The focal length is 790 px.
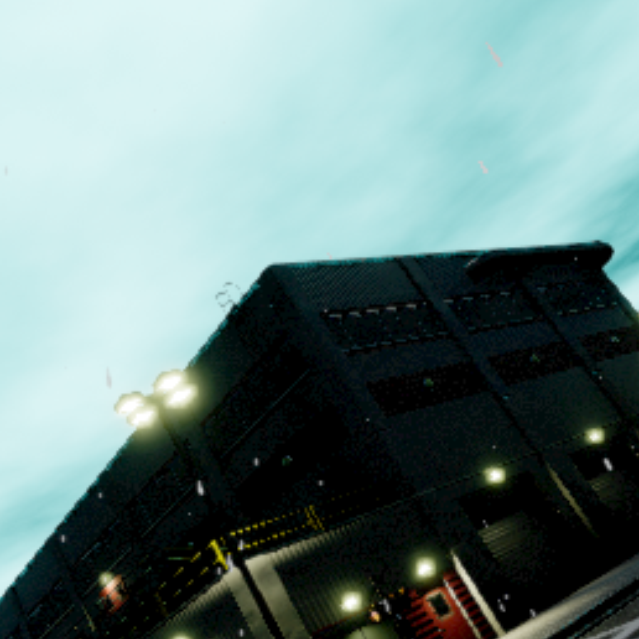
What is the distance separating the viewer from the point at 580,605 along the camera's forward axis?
73.0 feet

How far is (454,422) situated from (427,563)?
7.26m

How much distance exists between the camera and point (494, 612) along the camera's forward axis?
84.1 feet

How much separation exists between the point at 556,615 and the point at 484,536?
5732 mm

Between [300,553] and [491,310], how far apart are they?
19.5 m

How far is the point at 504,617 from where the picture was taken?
25.8m

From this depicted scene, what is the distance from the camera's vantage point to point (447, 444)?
99.1ft

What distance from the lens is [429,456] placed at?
95.6ft

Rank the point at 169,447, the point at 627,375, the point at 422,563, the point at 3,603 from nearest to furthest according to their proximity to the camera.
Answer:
the point at 422,563
the point at 169,447
the point at 627,375
the point at 3,603

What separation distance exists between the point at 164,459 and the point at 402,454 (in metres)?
13.1

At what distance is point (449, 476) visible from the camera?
29.1m

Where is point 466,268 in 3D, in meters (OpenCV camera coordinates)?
(6.44, -2.08, 39.68)

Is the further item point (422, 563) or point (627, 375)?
point (627, 375)

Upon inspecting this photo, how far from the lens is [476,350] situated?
35293 millimetres

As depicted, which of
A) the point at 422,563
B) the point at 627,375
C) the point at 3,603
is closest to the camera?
the point at 422,563

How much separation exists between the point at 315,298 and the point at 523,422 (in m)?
9.89

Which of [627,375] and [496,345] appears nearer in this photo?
[496,345]

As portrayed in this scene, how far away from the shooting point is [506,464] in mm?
31529

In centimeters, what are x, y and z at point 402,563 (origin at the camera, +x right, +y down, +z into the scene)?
(238, 767, 2492)

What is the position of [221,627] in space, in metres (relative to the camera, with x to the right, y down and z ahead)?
(-2.85, 8.96, 22.00)

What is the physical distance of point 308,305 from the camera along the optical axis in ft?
99.5

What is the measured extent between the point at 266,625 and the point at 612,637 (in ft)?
28.0
